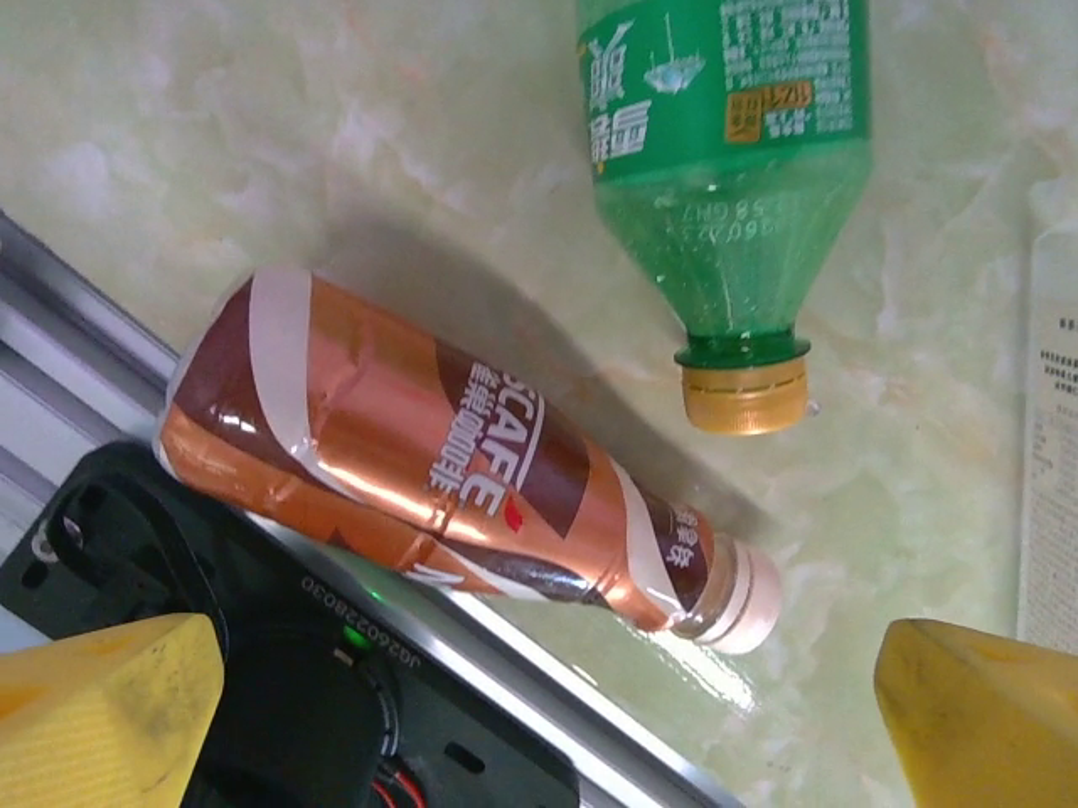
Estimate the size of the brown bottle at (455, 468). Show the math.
Actual size ≈ 16.6 cm
Edge pixels: (187, 353), (778, 607)
Apparent size = √((778 - 187)² + (607 - 353)²) = 643 px
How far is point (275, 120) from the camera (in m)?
0.181
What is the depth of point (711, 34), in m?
0.125
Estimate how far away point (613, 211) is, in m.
0.149
